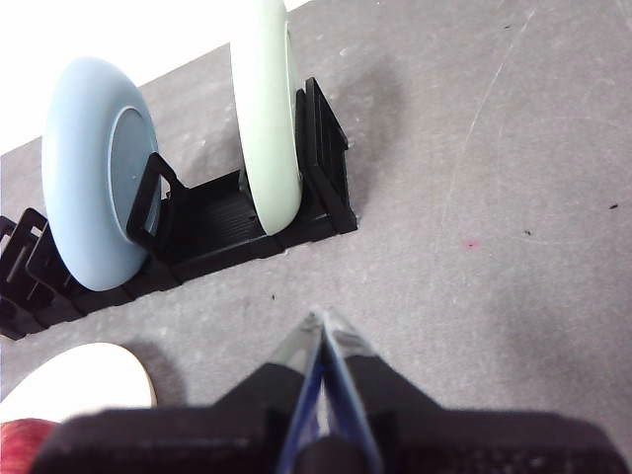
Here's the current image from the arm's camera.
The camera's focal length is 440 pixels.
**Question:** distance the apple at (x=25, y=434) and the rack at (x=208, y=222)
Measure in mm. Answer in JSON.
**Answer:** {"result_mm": 233}

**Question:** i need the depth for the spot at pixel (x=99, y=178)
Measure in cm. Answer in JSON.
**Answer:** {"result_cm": 32.6}

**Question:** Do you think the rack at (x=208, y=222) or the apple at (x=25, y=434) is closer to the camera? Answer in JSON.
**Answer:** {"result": "apple"}

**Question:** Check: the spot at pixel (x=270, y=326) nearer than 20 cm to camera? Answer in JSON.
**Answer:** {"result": false}

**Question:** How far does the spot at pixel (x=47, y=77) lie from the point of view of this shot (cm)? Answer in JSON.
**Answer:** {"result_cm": 77.9}

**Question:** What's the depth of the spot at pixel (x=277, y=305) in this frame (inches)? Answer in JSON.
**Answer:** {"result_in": 14.1}

